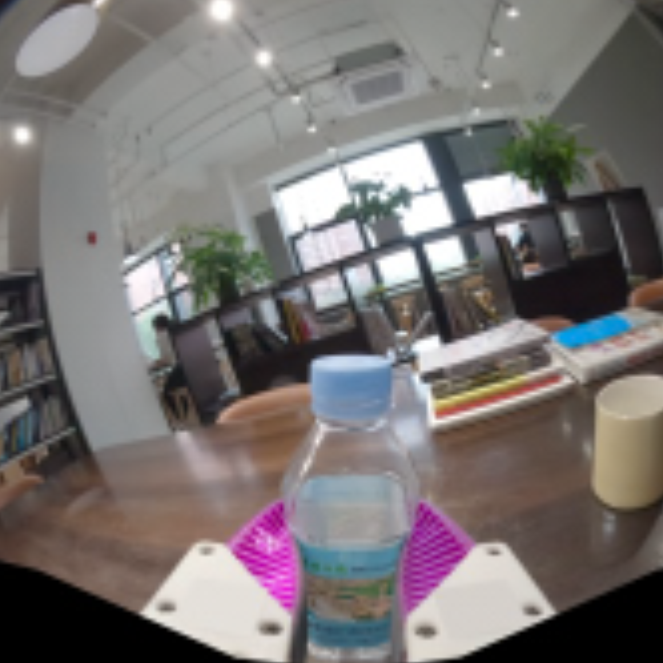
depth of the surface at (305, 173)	241.0 in
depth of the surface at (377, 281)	224.3 in
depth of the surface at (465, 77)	168.8 in
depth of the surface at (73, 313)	93.1 in
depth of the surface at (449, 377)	21.0 in
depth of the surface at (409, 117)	199.4 in
